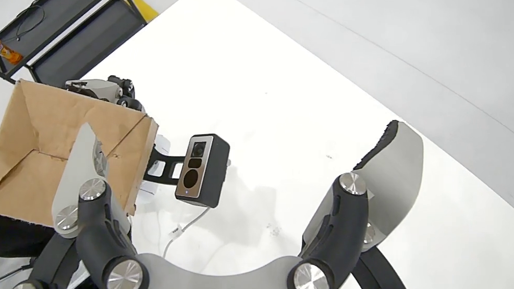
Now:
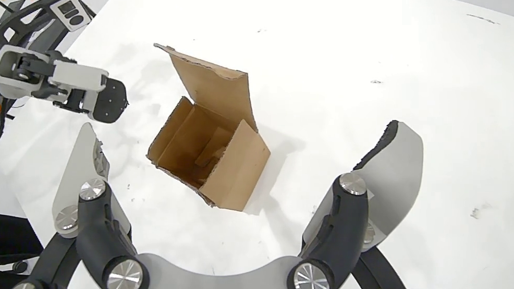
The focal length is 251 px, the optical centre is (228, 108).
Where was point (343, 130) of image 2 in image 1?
[303, 181]
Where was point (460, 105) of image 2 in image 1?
hidden
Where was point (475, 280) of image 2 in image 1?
[348, 288]
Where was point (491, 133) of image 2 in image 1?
hidden
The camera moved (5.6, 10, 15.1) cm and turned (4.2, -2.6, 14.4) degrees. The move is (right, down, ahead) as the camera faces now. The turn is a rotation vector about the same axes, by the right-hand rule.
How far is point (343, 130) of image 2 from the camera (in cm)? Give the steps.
Match in image 1: (303, 181)
Lens distortion: small
With the camera's turn undone = (303, 181) rotated by (-4.2, 2.6, -14.4) degrees = (336, 179)
Parallax in y = 179 - 130 = 49 px
Pixels from centre = 179 - 108 = 71 px
Depth = (focal length × move down - pixels from centre × move ahead) / parallax = (251 × 10 - 71 × 15.1) / 49 = (2510 - 1072.1) / 49 = 1437.9 / 49 = 29.3 cm
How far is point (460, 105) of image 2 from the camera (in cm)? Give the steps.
Match in image 1: hidden, so can't triangulate
Depth by eye ≈ 24.9 cm
